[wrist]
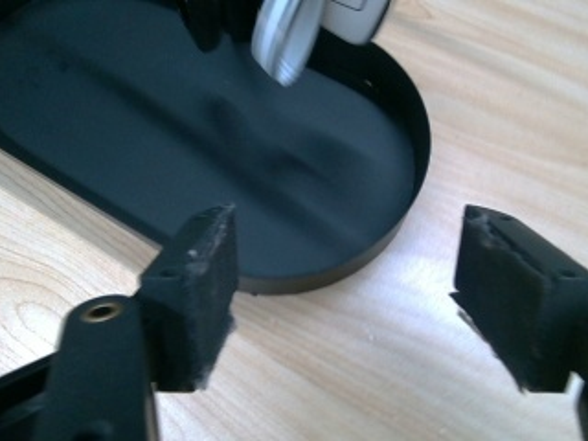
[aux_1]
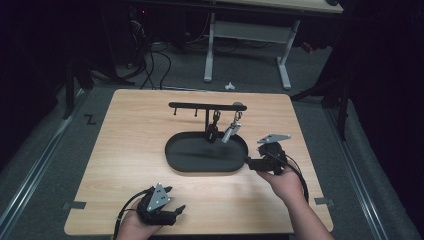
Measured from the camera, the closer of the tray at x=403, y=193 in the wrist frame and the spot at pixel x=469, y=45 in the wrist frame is the tray at x=403, y=193 in the wrist frame.
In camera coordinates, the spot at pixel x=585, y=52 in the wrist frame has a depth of 25.1 centimeters.
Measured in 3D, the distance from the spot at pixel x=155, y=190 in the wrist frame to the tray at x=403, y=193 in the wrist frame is 13.2 centimeters.
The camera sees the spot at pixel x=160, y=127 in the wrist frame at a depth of 23.3 centimeters.
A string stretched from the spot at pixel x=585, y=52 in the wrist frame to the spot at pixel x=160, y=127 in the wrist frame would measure 27.5 centimeters.
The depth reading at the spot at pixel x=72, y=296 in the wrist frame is 19.7 centimeters.
